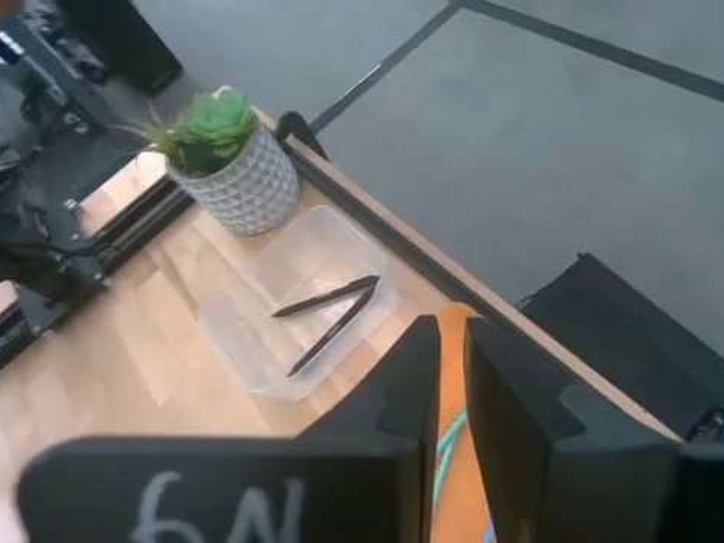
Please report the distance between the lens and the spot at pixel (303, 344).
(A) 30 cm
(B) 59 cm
(B) 59 cm
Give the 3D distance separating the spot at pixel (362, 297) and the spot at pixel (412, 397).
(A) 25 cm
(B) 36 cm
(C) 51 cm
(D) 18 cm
(C) 51 cm
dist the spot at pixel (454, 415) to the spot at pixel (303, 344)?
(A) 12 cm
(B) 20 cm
(B) 20 cm
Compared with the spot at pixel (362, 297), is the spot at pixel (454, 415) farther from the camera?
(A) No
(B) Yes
(A) No
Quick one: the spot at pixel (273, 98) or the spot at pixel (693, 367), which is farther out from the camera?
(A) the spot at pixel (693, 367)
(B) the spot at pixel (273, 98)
(B) the spot at pixel (273, 98)
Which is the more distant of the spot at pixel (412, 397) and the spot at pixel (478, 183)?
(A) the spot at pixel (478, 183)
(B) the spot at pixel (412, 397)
(A) the spot at pixel (478, 183)
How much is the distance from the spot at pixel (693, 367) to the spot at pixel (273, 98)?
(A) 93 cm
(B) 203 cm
(B) 203 cm
